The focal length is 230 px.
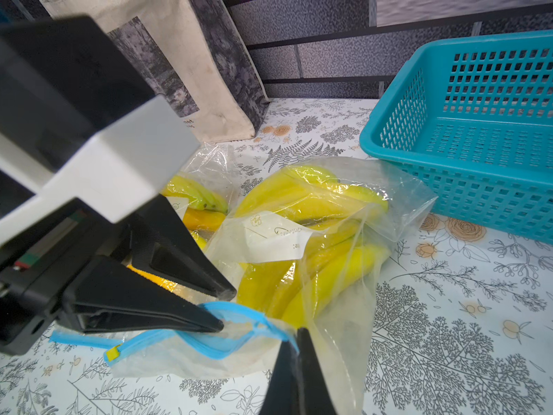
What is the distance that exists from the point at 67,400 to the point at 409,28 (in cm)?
72.2

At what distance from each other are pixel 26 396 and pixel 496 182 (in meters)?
0.57

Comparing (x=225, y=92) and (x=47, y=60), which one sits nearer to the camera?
(x=47, y=60)

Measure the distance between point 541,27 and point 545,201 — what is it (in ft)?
1.10

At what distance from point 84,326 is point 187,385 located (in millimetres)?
172

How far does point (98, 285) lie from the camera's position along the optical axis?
12.0 centimetres

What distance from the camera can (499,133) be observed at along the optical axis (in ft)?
1.08

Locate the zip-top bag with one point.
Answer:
(338, 340)

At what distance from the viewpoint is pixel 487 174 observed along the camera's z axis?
178 millimetres

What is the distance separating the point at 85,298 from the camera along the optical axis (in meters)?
0.12

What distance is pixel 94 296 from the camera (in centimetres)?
11.8

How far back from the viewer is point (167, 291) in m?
0.14

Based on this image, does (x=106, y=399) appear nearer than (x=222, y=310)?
No

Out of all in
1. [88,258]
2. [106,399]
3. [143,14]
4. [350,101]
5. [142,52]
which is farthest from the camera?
[350,101]

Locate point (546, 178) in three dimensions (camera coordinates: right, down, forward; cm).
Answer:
(20.1, -2.0, 15.9)

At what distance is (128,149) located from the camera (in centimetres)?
7.5

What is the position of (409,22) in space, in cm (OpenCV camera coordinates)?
(24.1, -31.1, 40.5)

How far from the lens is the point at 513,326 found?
0.19 metres
